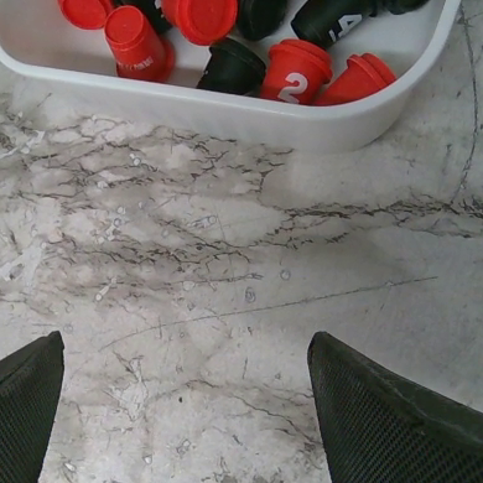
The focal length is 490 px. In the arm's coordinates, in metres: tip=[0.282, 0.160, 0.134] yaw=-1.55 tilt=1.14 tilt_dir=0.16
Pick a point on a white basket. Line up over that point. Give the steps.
White basket: pixel (30, 36)
Going straight down, the gripper lands at: (249, 376)
Offset right in the picture ≈ -0.122 m
Offset up in the picture ≈ 0.208 m
Picture right, in the arm's axes = (cos(yaw), sin(yaw)) = (cos(-1.55), sin(-1.55)) = (0.021, -1.000)
Picture up, in the arm's axes = (-sin(yaw), cos(yaw)) = (1.000, 0.021)
Move = offset right × picture right + offset up × picture up = -0.122 × (0.021, -1.000) + 0.208 × (1.000, 0.021) = (0.205, 0.126) m
New position = tip + move = (0.282, 0.160) + (0.205, 0.126) = (0.487, 0.286) m
Distance to move = √(0.205² + 0.126²) = 0.241 m
Lined up before moving (within 0.02 m)? 0.241 ≥ 0.02, so no
